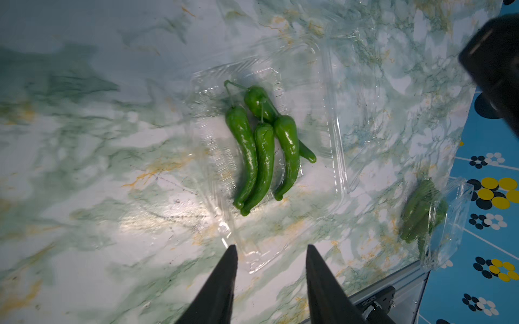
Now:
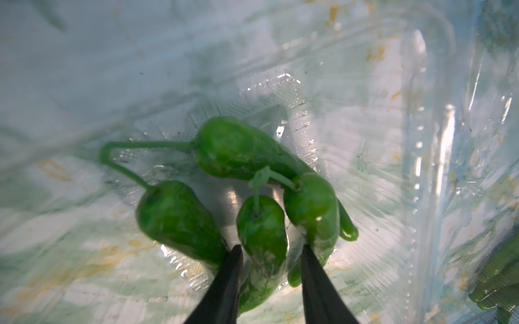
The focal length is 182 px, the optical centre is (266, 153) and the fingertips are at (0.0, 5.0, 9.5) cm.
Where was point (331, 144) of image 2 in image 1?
[294, 107]
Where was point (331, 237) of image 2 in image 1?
[294, 145]
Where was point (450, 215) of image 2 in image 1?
[369, 164]
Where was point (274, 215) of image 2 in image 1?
[269, 127]
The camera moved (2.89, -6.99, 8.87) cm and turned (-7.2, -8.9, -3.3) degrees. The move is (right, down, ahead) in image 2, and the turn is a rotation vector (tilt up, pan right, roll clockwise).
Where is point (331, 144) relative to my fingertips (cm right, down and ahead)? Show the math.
In image 1: (294, 107)
Lens distortion: small, but non-square pixels can throw off triangulation
Estimated depth: about 11.1 cm
Right of the camera = (x - centre x) * depth / focal length = (331 - 266) * 11.1 / 182 = 4.0 cm
Down from the camera = (y - centre y) * depth / focal length = (144 - 153) * 11.1 / 182 = -0.5 cm
Offset = (right, down, depth) - fingertips = (4.0, -0.5, 11.1) - (0.0, 5.0, 9.5) = (4.0, -5.5, 1.6) cm
Would the fingertips close on that exact spot? no
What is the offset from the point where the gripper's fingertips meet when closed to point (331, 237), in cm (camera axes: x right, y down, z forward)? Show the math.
In image 1: (294, 145)
Lens distortion: small
Without the rotation = (294, 145) rotated by (7.2, 8.9, 3.3) degrees = (326, 124)
Disparity in y = 124 - 237 = -113 px
Pixels from centre = 124 - 153 = -29 px
Depth = (focal length * move down - pixels from centre * move ahead) / disparity = (182 * (-6.99) - (-29) * 8.87) / (-113) = (-1272.18 - (-257.23)) / (-113) = -1014.95 / (-113) = 9.0 cm
Right of the camera: about 3.2 cm
Down from the camera: about 3.9 cm
Offset = (right, down, depth) - fingertips = (3.2, 3.9, 9.0) - (0.0, 5.0, 9.5) = (3.2, -1.1, -0.5) cm
Would the fingertips close on that exact spot? maybe
